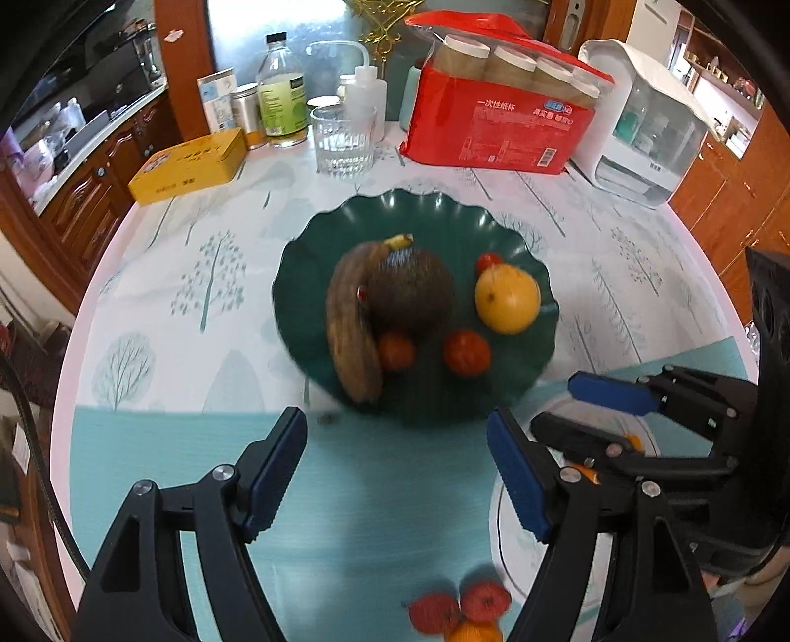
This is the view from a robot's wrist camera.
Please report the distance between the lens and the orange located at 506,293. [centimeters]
about 21.4 centimeters
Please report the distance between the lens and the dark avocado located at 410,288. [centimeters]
about 19.4 centimeters
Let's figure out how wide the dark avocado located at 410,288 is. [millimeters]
about 59 millimeters
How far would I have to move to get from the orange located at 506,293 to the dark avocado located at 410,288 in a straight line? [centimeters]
about 7.6 centimeters
